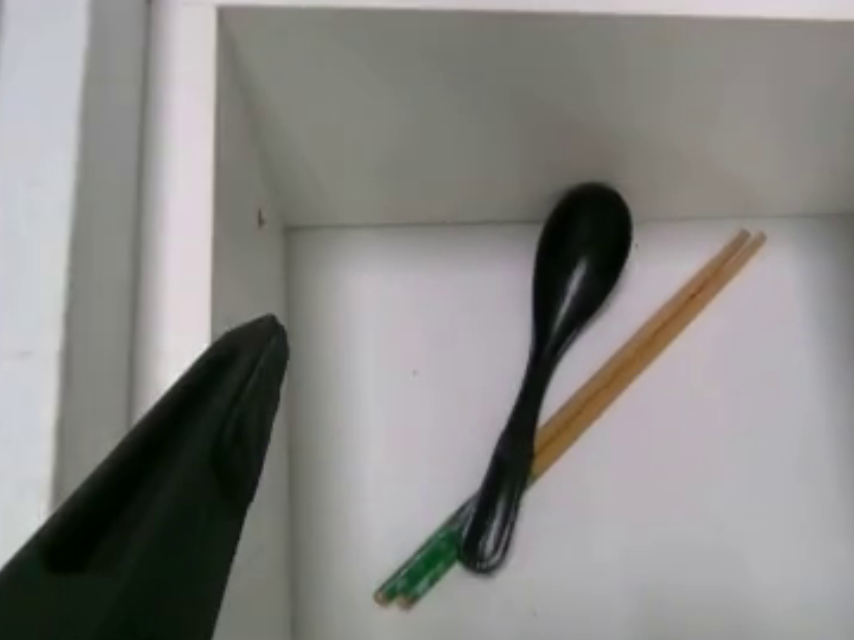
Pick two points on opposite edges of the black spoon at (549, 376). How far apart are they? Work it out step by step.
True size ≈ 16.3 cm
Edge pixels: (502, 562), (599, 185)
Size in pixels = √((599 − 502)² + (562 − 185)²) = 389 px
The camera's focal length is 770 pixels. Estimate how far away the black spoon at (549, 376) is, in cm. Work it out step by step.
Depth = focal length × true size ÷ size in pixels = 770 × 16.3 ÷ 389 = 32.3 cm
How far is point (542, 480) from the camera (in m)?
0.332
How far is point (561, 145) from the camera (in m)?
0.305
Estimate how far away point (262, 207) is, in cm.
28.2
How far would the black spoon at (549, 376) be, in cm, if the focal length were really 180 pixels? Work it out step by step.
Depth = focal length × true size ÷ size in pixels = 180 × 16.3 ÷ 389 = 7.5 cm
